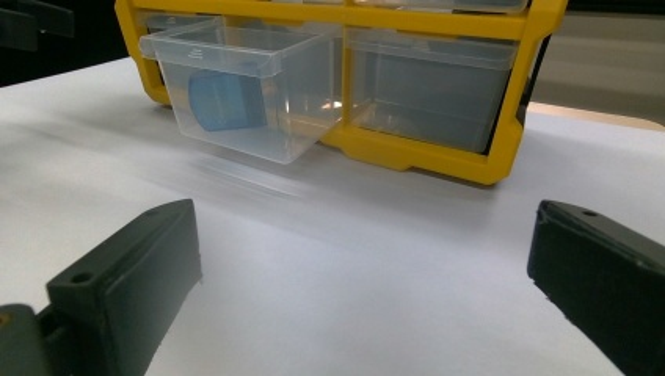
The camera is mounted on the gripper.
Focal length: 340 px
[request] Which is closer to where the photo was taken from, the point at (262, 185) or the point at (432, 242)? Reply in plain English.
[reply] Depth-wise, of the point at (262, 185) and the point at (432, 242), the nearer is the point at (432, 242).
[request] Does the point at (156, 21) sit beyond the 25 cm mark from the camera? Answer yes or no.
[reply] yes
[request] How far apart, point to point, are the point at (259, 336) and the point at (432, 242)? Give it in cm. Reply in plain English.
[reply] From the point at (259, 336) to the point at (432, 242) it is 11.7 cm.
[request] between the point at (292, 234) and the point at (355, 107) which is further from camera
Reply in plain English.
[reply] Out of the point at (292, 234) and the point at (355, 107), the one further from the camera is the point at (355, 107).
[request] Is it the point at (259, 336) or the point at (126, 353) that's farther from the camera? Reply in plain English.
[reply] Looking at the point at (259, 336) and the point at (126, 353), the one further back is the point at (259, 336).
